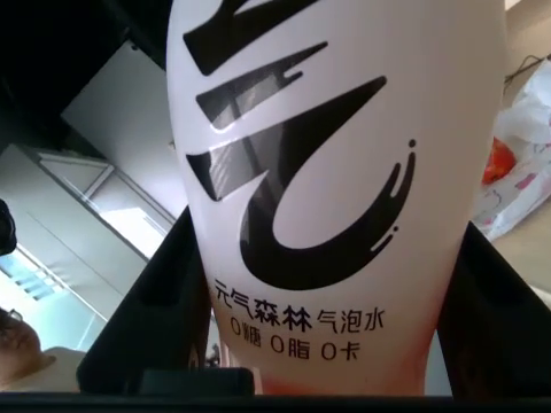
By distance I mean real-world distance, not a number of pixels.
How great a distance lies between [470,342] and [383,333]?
19 millimetres

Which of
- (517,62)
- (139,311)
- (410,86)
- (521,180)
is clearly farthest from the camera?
(517,62)

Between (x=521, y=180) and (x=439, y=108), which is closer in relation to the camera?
(x=439, y=108)

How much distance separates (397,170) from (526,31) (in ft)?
3.19

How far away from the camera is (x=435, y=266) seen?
0.249 ft

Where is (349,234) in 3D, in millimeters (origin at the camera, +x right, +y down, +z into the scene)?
(14, 5, 68)

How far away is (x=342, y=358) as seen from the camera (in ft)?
0.27

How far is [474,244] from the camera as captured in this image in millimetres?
92

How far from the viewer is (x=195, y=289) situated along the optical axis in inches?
3.41

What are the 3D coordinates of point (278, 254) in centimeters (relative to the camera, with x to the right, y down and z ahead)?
(0.1, 0.9, 7.1)

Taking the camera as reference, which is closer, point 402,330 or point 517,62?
point 402,330

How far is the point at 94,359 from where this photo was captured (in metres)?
0.07

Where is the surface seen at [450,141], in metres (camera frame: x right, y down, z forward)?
(0.030, -0.011, 0.062)

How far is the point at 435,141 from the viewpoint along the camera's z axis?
6.1 cm

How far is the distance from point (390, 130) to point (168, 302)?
5.9cm

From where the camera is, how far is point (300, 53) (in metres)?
0.06

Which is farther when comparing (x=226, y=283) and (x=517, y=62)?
(x=517, y=62)

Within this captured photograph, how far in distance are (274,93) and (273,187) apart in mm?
16

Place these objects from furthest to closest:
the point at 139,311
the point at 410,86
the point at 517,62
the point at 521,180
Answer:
the point at 517,62 > the point at 521,180 > the point at 139,311 > the point at 410,86

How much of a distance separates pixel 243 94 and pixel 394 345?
0.06 meters

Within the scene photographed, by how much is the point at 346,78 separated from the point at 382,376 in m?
0.07

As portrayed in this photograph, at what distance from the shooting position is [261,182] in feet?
0.22

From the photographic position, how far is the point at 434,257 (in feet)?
0.24
